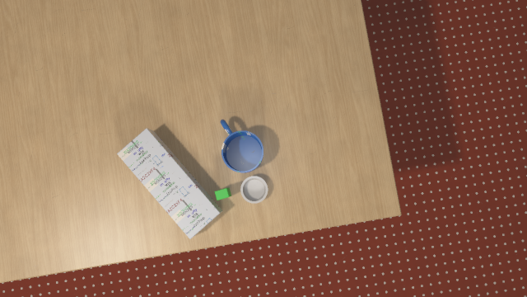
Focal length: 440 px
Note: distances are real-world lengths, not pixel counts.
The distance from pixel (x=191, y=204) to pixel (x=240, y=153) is 5.4 inches.
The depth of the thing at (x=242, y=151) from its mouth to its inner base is 2.2 inches.
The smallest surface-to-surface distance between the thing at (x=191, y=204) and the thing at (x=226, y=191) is 0.4 inches.
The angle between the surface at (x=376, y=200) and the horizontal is 0 degrees.
